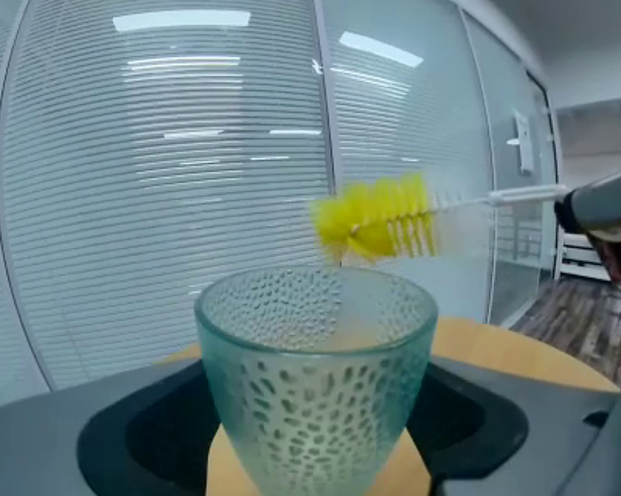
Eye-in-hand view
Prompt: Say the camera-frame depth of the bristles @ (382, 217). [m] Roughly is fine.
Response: About 0.15 meters.

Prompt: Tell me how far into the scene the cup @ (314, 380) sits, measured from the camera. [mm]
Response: About 48 millimeters.

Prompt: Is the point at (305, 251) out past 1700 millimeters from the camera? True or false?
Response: False.

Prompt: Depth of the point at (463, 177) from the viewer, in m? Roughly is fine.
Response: About 1.04 meters.

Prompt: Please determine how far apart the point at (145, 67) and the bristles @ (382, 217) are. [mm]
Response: About 776 millimeters.

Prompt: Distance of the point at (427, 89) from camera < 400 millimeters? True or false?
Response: False.

